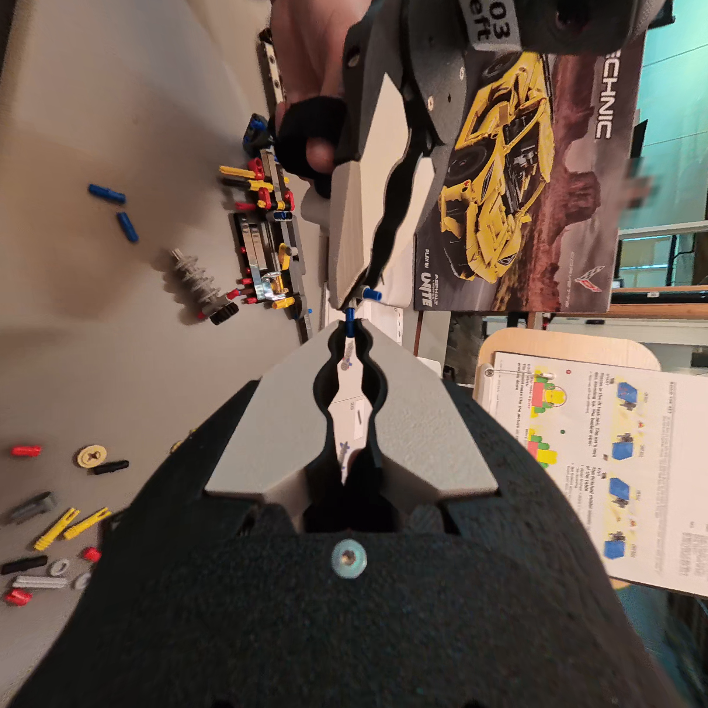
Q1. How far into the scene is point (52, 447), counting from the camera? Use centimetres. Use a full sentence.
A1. Seen from the camera, point (52, 447) lies at a depth of 16.2 cm.

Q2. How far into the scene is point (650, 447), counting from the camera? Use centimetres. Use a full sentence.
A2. Seen from the camera, point (650, 447) lies at a depth of 40.5 cm.

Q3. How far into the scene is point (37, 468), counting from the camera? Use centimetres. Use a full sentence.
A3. Seen from the camera, point (37, 468) lies at a depth of 15.8 cm.

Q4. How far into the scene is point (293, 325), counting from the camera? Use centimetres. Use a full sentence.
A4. Seen from the camera, point (293, 325) lies at a depth of 29.8 cm.

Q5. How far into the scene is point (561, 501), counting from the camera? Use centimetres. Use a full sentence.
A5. Seen from the camera, point (561, 501) lies at a depth of 6.2 cm.

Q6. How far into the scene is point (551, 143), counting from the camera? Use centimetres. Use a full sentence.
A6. Seen from the camera, point (551, 143) lies at a depth of 38.2 cm.

